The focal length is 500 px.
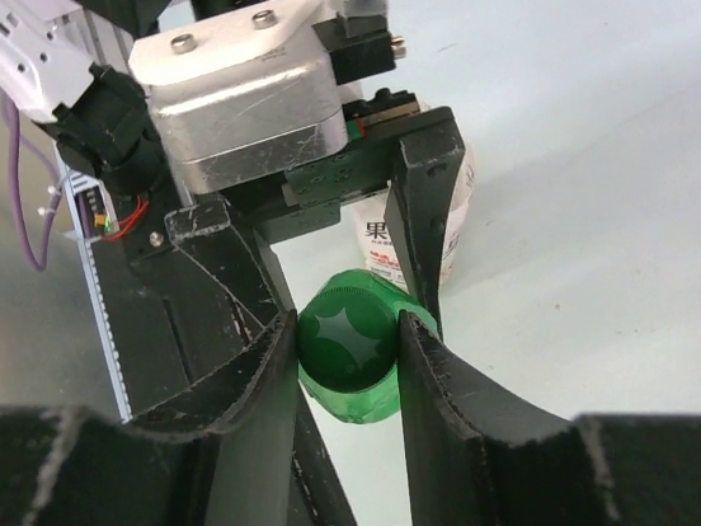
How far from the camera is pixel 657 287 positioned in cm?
46.3

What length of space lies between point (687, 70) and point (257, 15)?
626 millimetres

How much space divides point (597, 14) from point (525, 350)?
0.440 m

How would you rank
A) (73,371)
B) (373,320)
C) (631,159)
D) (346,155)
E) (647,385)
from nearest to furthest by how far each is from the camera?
(373,320)
(346,155)
(647,385)
(73,371)
(631,159)

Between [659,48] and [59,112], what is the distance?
639 millimetres

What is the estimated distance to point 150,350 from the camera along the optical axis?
47.5 centimetres

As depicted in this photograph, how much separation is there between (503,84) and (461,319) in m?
0.289

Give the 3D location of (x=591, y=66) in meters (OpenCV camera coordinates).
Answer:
(0.281, -0.229, 0.573)

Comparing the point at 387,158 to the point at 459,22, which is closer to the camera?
the point at 387,158

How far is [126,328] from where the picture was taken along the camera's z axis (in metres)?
0.486

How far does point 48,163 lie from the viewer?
1.897 feet

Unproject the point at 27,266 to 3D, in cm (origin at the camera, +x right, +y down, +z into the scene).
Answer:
(-34.5, 0.3, 52.5)

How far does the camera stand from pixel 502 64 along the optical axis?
584 millimetres

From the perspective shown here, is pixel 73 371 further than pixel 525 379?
Yes

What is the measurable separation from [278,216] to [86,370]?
36.0cm

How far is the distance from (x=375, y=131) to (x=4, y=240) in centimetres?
53.9

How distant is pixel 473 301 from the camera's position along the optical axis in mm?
473

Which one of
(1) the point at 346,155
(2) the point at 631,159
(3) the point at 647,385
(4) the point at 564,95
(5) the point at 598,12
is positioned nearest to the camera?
(1) the point at 346,155

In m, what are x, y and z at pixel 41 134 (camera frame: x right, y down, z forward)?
(-0.374, -0.156, 0.596)

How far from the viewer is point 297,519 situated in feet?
0.251

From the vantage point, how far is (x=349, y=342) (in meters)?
0.132

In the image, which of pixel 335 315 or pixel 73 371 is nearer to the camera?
pixel 335 315

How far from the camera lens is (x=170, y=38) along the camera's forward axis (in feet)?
0.397
